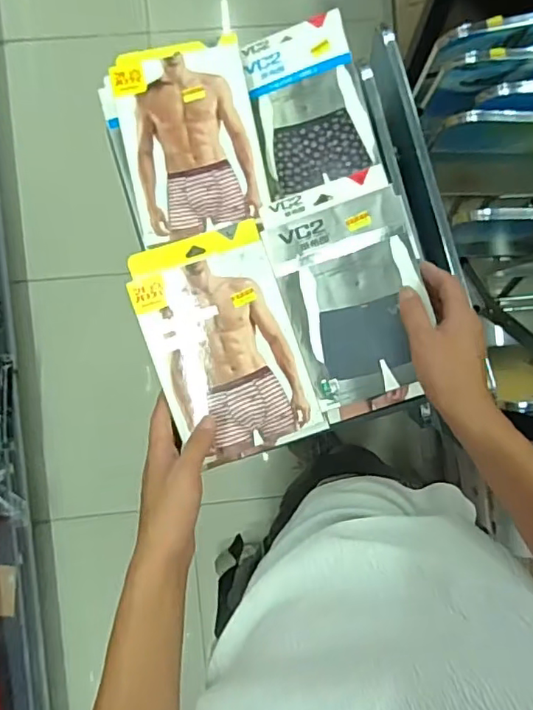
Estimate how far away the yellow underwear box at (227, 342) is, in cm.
54.1
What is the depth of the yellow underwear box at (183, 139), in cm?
57.0
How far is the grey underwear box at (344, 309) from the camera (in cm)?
54.9
